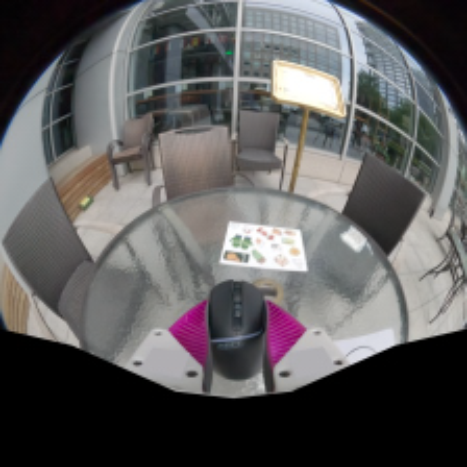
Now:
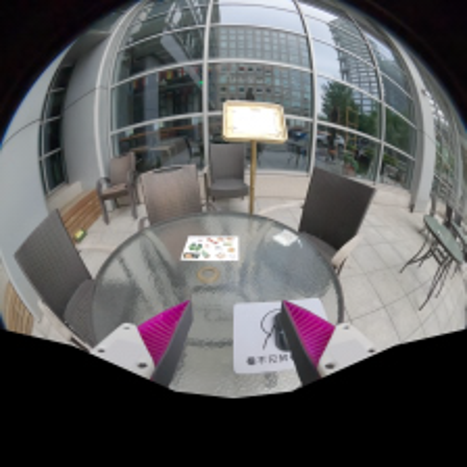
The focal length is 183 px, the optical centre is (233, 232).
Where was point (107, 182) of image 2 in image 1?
[119, 145]
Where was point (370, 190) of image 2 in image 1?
[420, 193]
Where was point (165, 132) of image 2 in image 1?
[187, 96]
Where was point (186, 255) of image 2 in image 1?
[228, 255]
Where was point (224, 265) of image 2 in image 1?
[288, 278]
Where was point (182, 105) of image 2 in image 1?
[209, 68]
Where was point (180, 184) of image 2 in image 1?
[207, 149]
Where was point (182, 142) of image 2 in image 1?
[205, 109]
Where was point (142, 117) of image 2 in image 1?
[163, 80]
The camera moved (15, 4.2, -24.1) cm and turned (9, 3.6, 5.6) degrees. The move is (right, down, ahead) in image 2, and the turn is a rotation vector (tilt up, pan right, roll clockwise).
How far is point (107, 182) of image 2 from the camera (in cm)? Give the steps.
Same point in image 1: (119, 145)
Lens distortion: too large to triangulate
Depth ≈ 245.4 cm
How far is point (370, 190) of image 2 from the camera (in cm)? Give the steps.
Same point in image 1: (420, 193)
Lens distortion: too large to triangulate
Depth ≈ 92.3 cm
